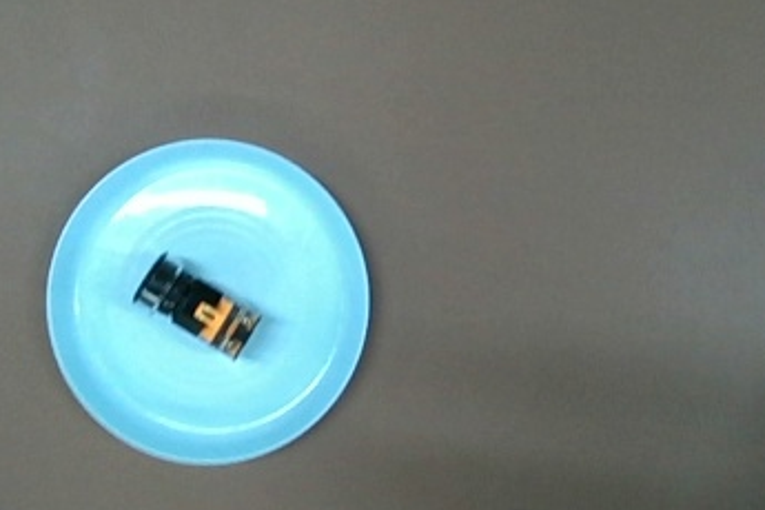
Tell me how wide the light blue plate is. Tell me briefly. That'd be about 18.7 centimetres.
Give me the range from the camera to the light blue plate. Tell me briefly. Maybe 50.4 centimetres.
